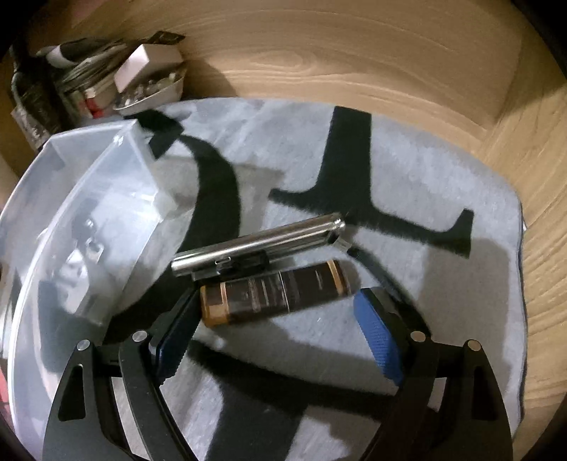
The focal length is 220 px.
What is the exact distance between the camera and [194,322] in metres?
0.10

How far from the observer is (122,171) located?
0.315ft

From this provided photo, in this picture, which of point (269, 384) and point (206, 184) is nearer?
point (269, 384)

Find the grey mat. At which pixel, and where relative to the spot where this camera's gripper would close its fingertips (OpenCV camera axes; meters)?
[442, 283], offset (0.110, -0.004, -0.016)

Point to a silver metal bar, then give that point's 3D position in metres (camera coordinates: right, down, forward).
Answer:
(258,244), at (-0.010, 0.005, 0.121)

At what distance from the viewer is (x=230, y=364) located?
0.10 m

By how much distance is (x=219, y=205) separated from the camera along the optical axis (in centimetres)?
14.9

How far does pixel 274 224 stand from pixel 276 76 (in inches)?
8.32

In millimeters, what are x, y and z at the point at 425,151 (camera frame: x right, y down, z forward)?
(141, -79, 161)

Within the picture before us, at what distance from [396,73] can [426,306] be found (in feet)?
0.80

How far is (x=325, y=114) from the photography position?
0.20 meters

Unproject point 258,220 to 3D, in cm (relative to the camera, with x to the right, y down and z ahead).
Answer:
(-1.2, -0.9, 14.2)

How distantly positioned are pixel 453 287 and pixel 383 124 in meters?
0.17

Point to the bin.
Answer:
(71,220)

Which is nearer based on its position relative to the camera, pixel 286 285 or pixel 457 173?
pixel 286 285

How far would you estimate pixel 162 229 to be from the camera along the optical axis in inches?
5.56

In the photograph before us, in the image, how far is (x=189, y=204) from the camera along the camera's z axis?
0.15 meters

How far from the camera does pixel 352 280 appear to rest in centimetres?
12.0

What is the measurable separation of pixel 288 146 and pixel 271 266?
0.11m

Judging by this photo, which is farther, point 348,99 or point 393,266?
point 348,99
